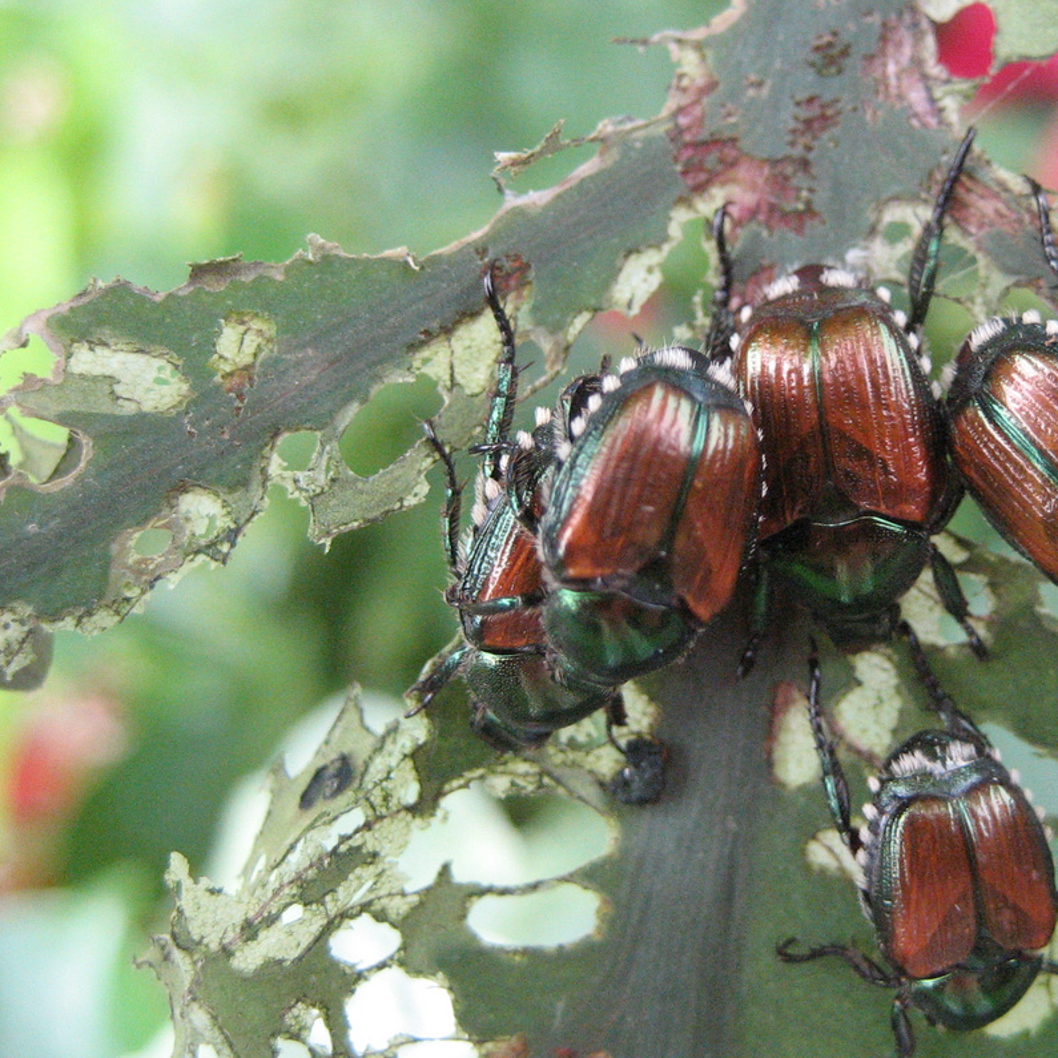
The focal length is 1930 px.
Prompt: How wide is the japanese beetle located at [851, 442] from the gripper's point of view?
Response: 0.2 inches

